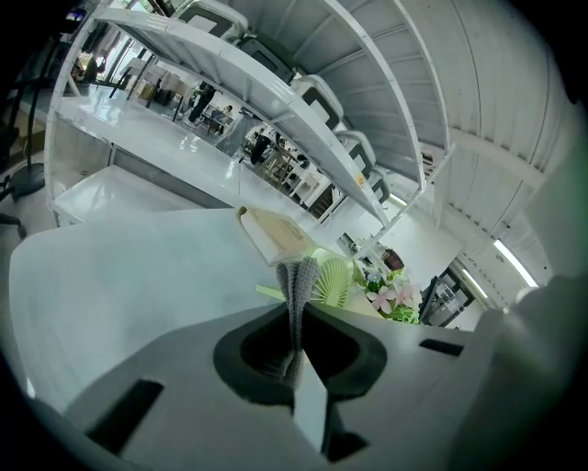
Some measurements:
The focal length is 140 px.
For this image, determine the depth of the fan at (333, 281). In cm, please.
18.4 cm.

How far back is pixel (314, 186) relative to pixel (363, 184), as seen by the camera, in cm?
299.0 cm.

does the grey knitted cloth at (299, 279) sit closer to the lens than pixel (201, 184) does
Yes.

